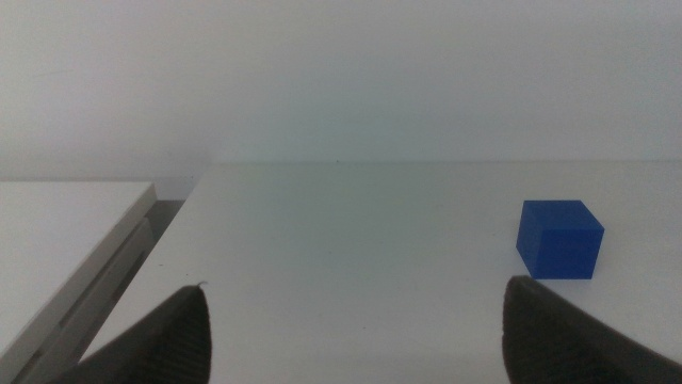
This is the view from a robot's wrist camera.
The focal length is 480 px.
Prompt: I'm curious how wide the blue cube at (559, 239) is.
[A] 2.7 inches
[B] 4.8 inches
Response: [A] 2.7 inches

